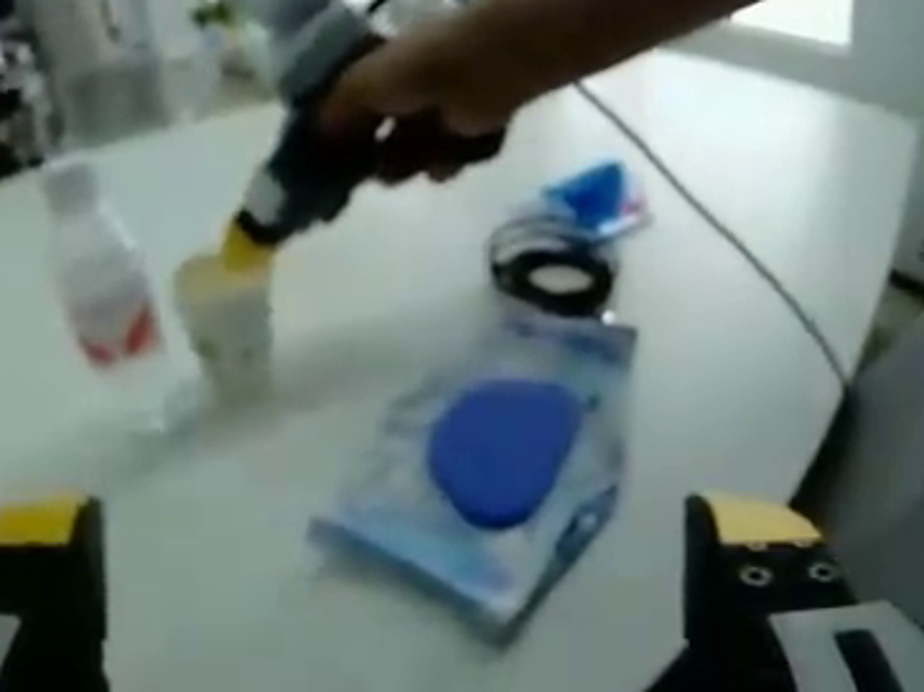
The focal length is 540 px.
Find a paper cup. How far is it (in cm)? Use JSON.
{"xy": [225, 306], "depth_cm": 30.2}
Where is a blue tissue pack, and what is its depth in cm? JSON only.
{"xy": [479, 489], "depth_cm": 25.4}
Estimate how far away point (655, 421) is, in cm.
29.5
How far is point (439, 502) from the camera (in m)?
0.251
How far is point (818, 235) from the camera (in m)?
0.478
